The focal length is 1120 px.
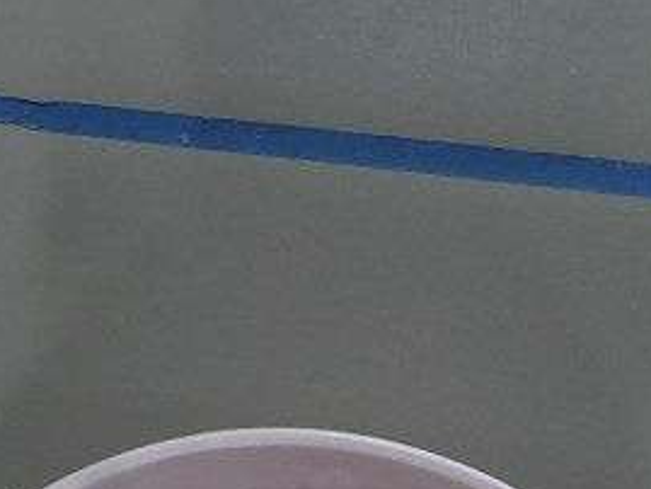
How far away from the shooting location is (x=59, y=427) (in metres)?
0.328

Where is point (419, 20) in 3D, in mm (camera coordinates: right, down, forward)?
(28, -68, 341)

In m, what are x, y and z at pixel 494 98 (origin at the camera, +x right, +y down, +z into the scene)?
(0.050, -0.044, 0.338)

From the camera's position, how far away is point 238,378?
0.329 metres

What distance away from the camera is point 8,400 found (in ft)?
1.082

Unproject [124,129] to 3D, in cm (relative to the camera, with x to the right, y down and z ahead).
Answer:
(-6.1, -3.5, 33.9)

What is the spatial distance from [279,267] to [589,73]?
4.26 inches

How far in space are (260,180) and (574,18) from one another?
0.346 ft

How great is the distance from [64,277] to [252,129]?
0.238 feet

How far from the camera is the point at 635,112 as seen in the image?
336 mm

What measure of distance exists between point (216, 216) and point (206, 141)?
23 millimetres

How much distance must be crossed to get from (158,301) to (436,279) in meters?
0.083

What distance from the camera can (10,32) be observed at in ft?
1.131

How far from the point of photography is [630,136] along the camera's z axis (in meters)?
0.335

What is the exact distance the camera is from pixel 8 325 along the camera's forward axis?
333 mm

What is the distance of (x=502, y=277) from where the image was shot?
331 millimetres

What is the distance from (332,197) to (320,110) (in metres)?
0.027

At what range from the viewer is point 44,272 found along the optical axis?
0.335m
